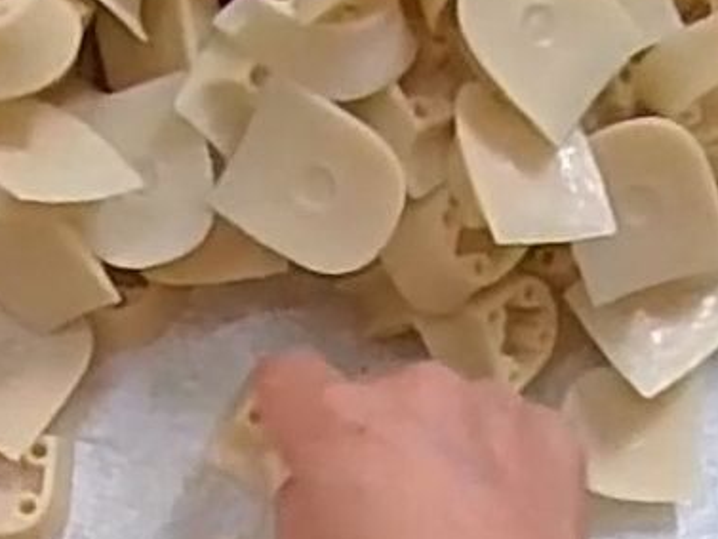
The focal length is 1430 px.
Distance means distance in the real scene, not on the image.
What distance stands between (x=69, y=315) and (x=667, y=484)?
0.186 meters

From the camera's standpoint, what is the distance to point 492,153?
36.5 centimetres

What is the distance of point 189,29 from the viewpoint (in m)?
0.380

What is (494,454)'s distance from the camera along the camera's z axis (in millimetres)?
342

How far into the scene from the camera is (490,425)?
34.6 centimetres

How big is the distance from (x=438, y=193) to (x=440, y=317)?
0.126ft

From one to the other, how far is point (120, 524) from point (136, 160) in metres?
0.107

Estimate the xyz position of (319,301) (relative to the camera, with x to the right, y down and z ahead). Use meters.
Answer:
(-0.012, 0.010, 0.435)

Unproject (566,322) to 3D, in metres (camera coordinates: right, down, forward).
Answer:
(0.060, 0.016, 0.420)

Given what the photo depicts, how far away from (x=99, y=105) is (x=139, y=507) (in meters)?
0.116

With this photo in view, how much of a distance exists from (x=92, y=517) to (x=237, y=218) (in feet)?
0.338

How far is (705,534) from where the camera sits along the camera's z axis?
43.7cm

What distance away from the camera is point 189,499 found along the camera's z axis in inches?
16.22

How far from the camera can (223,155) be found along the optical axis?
14.82 inches

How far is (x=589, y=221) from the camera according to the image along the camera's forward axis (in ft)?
1.216

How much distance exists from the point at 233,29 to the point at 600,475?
168 millimetres

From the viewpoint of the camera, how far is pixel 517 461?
1.129 feet

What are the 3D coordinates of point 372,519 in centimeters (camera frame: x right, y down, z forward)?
(0.3, 5.7, 32.2)
